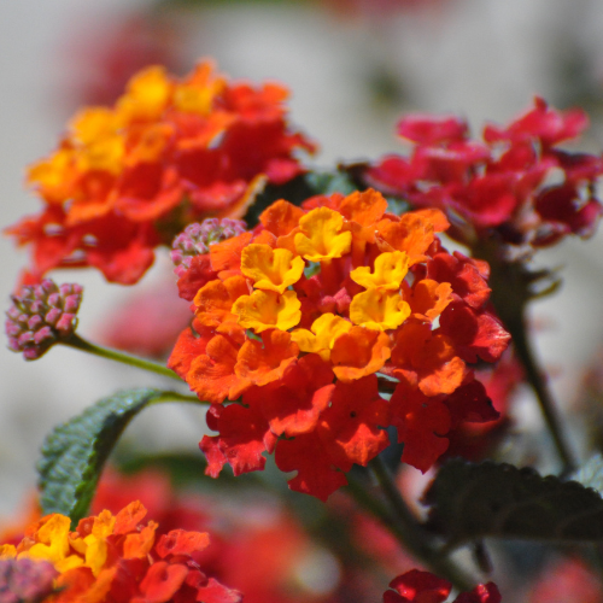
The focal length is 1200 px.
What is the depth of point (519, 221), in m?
0.155
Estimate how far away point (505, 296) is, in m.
0.156
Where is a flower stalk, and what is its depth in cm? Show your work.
Location: (407, 526)
Opposite edges: (350, 475), (464, 589)
Span in pixels = √((464 - 350)² + (589 - 475)²) = 161 px
Actual span ≈ 2.0 cm
Depth = focal length × actual span / span in pixels = 1200 × 2.0 / 161 = 14.9 cm
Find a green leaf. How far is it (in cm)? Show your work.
Location: (86, 451)
Opposite edges: (42, 511), (140, 388)
Span in pixels = √((140 - 42)² + (511 - 388)²) = 157 px
Actual span ≈ 1.9 cm
Depth = focal length × actual span / span in pixels = 1200 × 1.9 / 157 = 14.5 cm
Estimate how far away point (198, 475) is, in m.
0.193
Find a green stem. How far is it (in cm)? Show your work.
Location: (516, 323)
Opposite edges: (490, 241), (567, 473)
Span in pixels = √((567 - 490)² + (473 - 241)²) = 244 px
Actual span ≈ 3.2 cm
Depth = focal length × actual span / span in pixels = 1200 × 3.2 / 244 = 15.7 cm
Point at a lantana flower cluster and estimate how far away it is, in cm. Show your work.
Location: (338, 339)
Opposite edges: (188, 382), (487, 293)
Span in pixels = √((487 - 188)² + (382 - 293)²) = 312 px
Actual span ≈ 3.3 cm
Depth = focal length × actual span / span in pixels = 1200 × 3.3 / 312 = 12.7 cm
